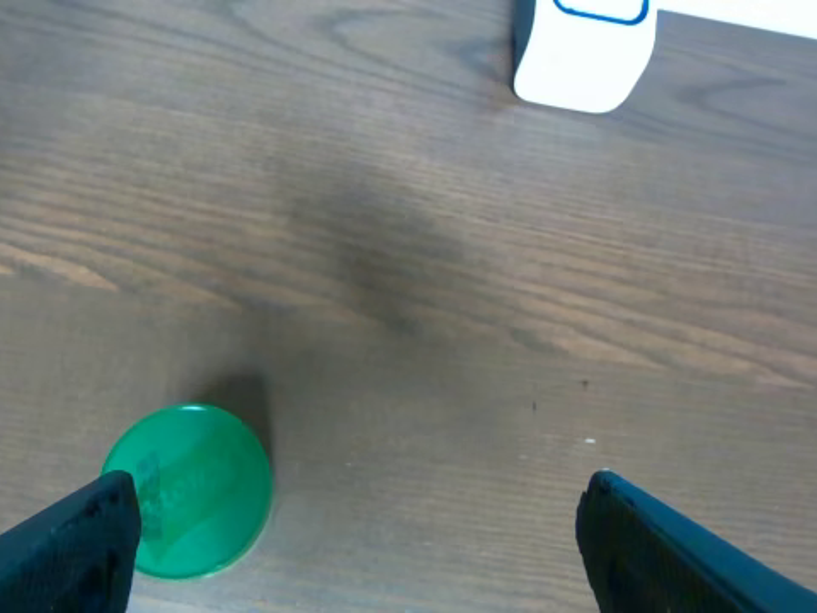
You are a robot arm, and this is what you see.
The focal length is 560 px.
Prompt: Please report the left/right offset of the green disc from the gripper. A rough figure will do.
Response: 0.06 m left

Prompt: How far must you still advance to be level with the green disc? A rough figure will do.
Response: 0.10 m

